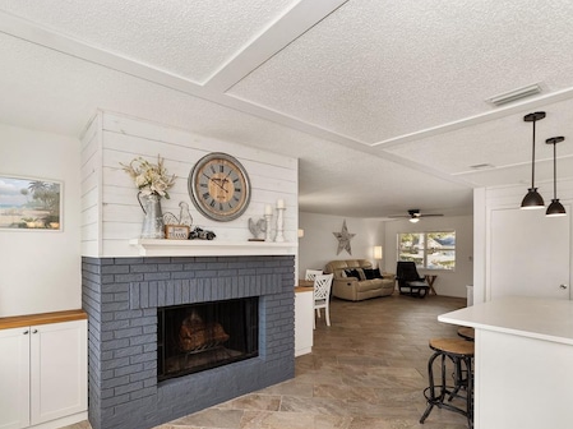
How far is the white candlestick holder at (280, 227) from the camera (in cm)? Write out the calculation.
Endpoints: (280, 207), (279, 242)
Actual size ≈ 33.7 cm
Size in pixels = √((280 - 279)² + (242 - 207)²) = 35 px
Focal length ≈ 340 px
Distance from the camera = focal length × actual size / size in pixels = 340 × 33.7 / 35 = 327.4 cm
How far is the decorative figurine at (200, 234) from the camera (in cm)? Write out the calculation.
Endpoints: (188, 234), (216, 235)
Actual size ≈ 22.4 cm
Size in pixels = √((216 - 188)² + (235 - 234)²) = 28 px
Distance from the camera = focal length × actual size / size in pixels = 340 × 22.4 / 28 = 272.0 cm
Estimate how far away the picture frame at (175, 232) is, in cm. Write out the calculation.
Endpoints: (164, 232), (190, 232)
Actual size ≈ 19.9 cm
Size in pixels = 190 - 164 = 26 px
Distance from the camera = focal length × actual size / size in pixels = 340 × 19.9 / 26 = 260.2 cm
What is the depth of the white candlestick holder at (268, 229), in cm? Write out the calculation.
Endpoints: (268, 214), (268, 241)
Actual size ≈ 26.2 cm
Size in pixels = 241 - 214 = 27 px
Distance from the camera = focal length × actual size / size in pixels = 340 × 26.2 / 27 = 329.9 cm
